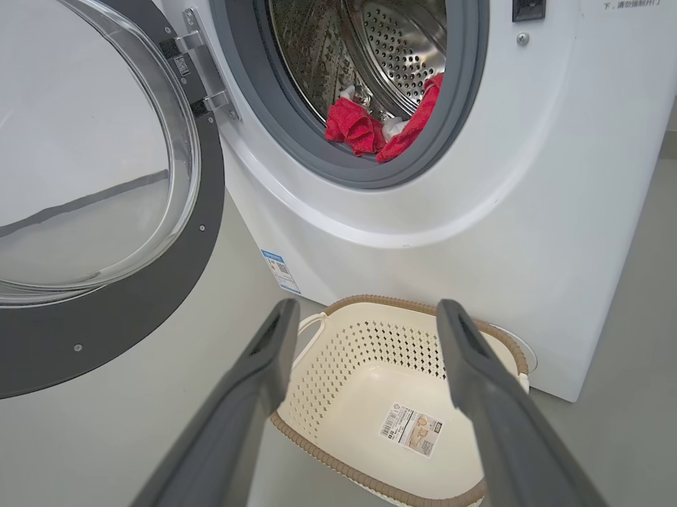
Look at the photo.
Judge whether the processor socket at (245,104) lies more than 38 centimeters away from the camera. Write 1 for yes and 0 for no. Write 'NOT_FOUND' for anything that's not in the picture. NOT_FOUND
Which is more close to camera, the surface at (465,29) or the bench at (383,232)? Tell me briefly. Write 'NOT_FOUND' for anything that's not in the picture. NOT_FOUND
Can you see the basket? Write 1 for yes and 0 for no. 1
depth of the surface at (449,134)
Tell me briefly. Roughly 31.8 centimeters.
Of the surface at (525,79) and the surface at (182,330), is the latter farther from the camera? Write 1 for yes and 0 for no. 1
